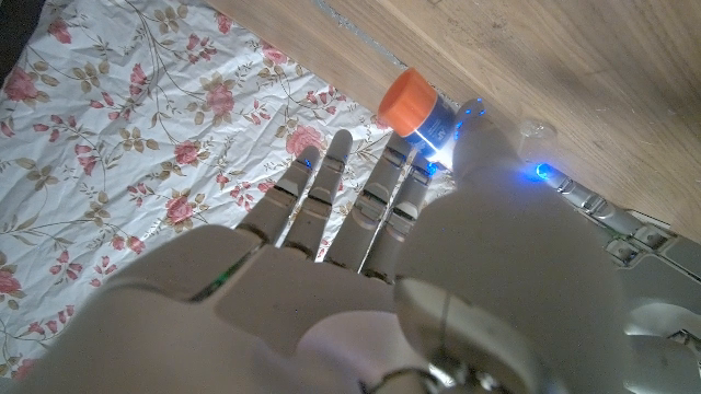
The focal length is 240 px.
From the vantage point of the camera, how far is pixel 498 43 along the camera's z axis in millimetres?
239

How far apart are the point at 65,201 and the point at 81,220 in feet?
0.135

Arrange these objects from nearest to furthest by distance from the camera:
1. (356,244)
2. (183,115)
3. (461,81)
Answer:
(356,244), (461,81), (183,115)

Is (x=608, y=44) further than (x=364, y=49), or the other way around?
(x=364, y=49)

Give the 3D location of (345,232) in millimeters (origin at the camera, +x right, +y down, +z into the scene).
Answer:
(-4, 12, 117)

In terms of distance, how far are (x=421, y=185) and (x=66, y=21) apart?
691 mm

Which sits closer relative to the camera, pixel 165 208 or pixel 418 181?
pixel 418 181

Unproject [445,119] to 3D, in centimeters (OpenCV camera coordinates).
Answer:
(4.5, -3.9, 12.1)

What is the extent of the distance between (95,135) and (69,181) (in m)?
0.098

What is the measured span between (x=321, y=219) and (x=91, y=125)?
24.67 inches

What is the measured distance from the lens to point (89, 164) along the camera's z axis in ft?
1.591

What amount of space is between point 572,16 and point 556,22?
0.010 meters

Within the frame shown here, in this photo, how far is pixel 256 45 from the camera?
1.702 ft

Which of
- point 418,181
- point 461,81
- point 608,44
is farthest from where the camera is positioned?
point 461,81

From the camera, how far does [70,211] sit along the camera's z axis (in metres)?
0.491

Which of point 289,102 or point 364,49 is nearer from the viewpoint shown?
point 364,49

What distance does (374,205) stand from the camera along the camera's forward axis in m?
0.125

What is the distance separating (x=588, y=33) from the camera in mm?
191

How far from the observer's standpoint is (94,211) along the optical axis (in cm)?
50.1

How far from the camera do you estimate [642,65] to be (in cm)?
19.4

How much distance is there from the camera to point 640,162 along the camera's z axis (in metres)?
0.307

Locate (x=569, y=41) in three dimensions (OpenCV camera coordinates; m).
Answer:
(0.179, -0.127, 0.204)
